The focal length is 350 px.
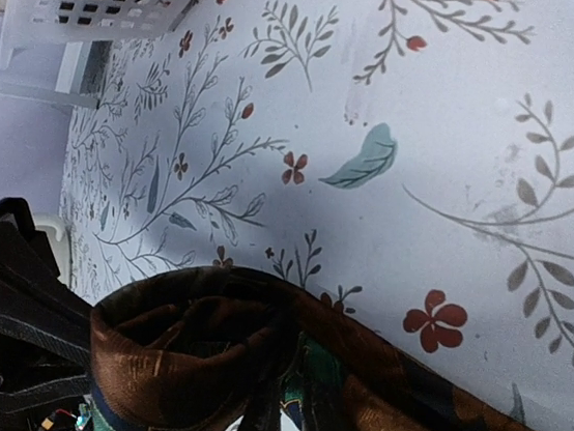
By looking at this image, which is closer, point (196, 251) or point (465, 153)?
point (465, 153)

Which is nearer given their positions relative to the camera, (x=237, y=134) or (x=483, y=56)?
(x=483, y=56)

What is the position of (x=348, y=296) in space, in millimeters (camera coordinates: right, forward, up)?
(18, 102, -24)

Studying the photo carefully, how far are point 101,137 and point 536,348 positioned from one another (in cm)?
36.3

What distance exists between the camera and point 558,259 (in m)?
0.06

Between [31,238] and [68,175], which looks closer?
[31,238]

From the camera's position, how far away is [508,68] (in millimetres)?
70

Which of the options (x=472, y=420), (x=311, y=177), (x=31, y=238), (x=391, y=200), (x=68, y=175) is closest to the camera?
(x=472, y=420)

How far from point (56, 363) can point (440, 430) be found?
0.413ft

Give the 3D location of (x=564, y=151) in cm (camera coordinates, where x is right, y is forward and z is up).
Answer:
(6.2, 6.1, 1.4)

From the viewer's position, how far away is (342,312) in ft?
0.34

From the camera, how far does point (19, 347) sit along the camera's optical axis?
0.10 metres

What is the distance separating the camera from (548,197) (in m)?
0.06

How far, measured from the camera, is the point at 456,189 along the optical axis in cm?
8.1

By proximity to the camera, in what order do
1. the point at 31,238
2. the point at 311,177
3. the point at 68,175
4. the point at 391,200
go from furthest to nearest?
1. the point at 68,175
2. the point at 31,238
3. the point at 311,177
4. the point at 391,200

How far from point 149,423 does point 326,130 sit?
9.8 cm

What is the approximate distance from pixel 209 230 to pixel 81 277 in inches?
10.92

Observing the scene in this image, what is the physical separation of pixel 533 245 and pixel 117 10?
21.4cm

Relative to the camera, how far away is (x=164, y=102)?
0.20m

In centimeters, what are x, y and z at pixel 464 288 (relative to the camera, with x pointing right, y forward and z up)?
(4.3, 7.8, -1.8)

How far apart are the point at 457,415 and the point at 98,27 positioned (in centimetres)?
23.8

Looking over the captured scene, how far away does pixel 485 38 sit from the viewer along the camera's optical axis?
0.07 metres

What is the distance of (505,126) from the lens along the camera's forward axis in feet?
0.23
